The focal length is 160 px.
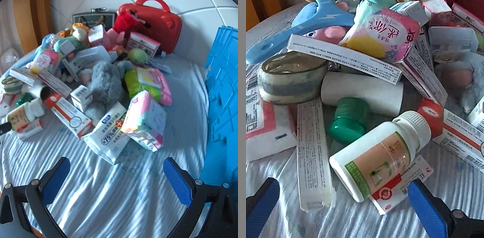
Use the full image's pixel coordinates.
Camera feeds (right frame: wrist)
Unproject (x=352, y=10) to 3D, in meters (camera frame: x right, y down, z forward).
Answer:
(-0.013, -0.189, 0.235)

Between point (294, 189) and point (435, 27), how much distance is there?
29.4cm

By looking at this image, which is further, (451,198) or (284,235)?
(451,198)

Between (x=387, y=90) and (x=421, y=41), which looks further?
(x=421, y=41)

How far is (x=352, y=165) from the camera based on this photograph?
0.411 ft

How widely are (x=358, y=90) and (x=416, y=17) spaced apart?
0.460 ft

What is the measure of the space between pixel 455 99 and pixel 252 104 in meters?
0.286

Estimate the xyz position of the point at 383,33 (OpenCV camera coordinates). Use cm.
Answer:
(2.3, -9.6, 16.4)

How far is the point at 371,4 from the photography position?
0.529 ft

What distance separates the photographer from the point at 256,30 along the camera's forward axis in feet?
1.327

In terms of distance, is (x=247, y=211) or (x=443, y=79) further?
(x=443, y=79)

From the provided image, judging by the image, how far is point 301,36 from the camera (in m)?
0.132

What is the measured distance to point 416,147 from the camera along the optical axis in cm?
15.2

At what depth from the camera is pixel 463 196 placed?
0.494 feet

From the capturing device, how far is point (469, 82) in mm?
203

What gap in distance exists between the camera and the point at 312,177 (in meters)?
0.150

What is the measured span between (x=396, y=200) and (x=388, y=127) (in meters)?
0.074

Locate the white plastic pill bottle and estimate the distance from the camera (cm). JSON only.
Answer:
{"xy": [379, 153], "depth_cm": 13.0}
